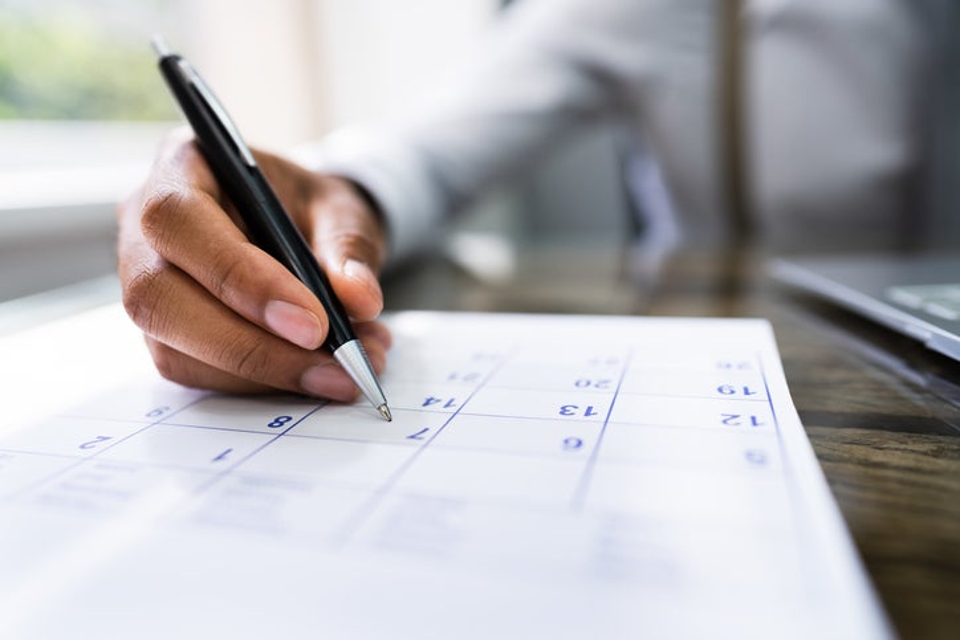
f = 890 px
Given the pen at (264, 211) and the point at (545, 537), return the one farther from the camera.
The pen at (264, 211).
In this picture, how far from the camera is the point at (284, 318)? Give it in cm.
Roughly 22.7cm.
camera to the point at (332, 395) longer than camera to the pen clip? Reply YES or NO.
NO.
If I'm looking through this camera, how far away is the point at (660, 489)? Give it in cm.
Roughly 18.5cm.
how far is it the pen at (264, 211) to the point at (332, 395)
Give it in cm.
Roughly 5.7cm.
